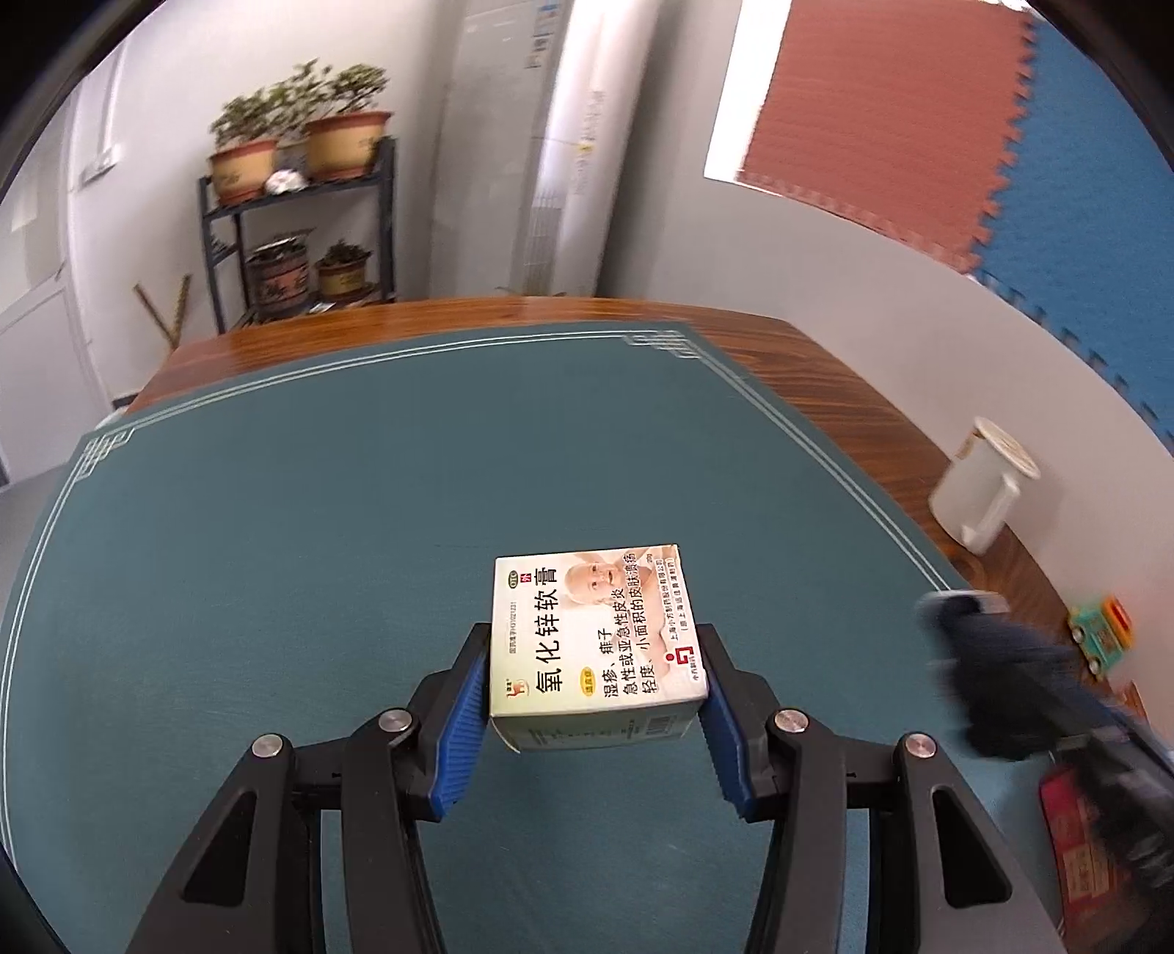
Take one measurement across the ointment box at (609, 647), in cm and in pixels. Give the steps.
Real span ≈ 5.0 cm
Opposite edges: (489, 657), (697, 640)
Span in the image = √((697 - 489)² + (657 - 640)²) = 209 px
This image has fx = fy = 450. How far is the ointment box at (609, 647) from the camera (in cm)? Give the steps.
Depth = focal length × real span / span in the image = 450 × 5.0 / 209 = 10.8 cm
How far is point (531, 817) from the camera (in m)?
0.149
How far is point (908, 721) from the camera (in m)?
0.192
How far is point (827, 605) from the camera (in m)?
0.249
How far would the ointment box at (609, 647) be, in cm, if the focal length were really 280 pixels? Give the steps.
Depth = focal length × real span / span in the image = 280 × 5.0 / 209 = 6.7 cm
